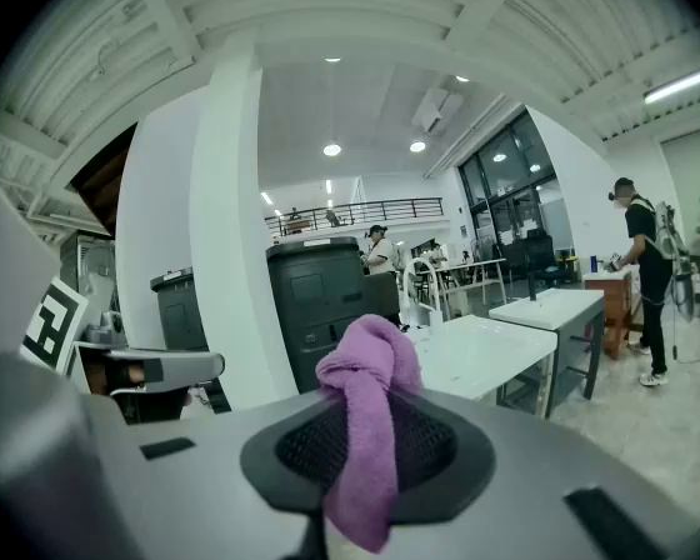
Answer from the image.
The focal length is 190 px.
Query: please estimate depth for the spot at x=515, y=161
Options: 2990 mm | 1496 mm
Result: 2990 mm
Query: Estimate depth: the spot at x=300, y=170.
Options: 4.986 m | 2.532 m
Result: 4.986 m
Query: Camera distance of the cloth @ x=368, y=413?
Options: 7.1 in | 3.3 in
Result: 3.3 in
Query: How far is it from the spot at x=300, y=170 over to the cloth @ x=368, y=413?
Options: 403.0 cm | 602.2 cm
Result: 602.2 cm
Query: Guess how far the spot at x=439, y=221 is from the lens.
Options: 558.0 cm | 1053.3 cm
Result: 558.0 cm
